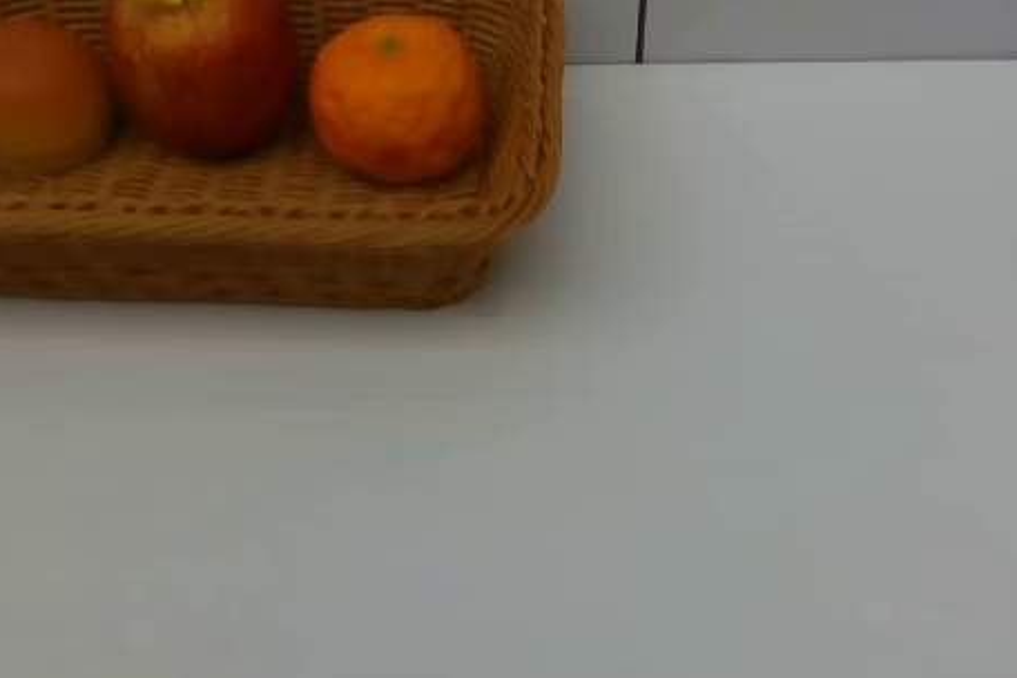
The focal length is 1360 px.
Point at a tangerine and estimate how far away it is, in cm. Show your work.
Pixel: (398, 97)
Endpoints: (308, 100), (485, 100)
Apparent span = 485 - 308 = 177 px
Actual span ≈ 7.5 cm
Distance = focal length * actual span / apparent span = 1360 * 7.5 / 177 = 57.6 cm
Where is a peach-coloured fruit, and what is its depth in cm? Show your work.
Pixel: (32, 90)
Endpoints: (32, 18), (32, 172)
Apparent span = 172 - 18 = 154 px
Actual span ≈ 6.6 cm
Distance = focal length * actual span / apparent span = 1360 * 6.6 / 154 = 58.3 cm
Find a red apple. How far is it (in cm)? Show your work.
Pixel: (199, 56)
Endpoints: (112, 75), (292, 30)
Apparent span = sqrt((292 - 112)^2 + (75 - 30)^2) = 186 px
Actual span ≈ 7.9 cm
Distance = focal length * actual span / apparent span = 1360 * 7.9 / 186 = 57.8 cm
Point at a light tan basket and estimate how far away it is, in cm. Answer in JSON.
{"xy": [181, 248], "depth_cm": 52.4}
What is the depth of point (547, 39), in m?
0.592
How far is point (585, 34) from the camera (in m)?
0.679
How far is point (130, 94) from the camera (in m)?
0.591
